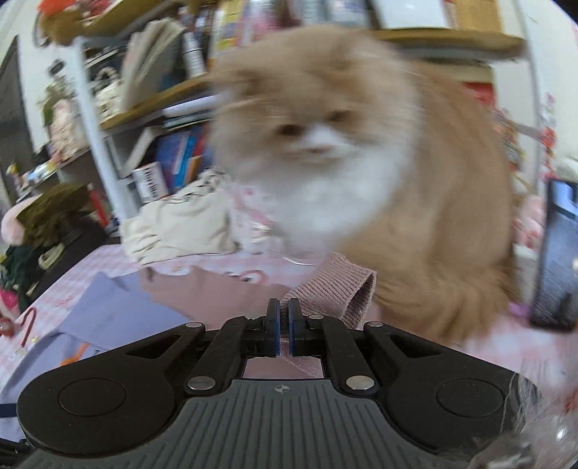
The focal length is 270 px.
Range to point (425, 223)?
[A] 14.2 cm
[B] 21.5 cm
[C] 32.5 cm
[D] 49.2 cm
B
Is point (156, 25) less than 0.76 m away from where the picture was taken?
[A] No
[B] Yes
B
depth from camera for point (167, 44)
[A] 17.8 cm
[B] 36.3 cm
B
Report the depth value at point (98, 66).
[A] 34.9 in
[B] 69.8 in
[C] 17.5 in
C
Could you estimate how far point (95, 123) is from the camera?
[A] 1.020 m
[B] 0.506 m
B
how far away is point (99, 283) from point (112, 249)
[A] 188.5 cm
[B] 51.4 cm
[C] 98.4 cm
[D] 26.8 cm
D
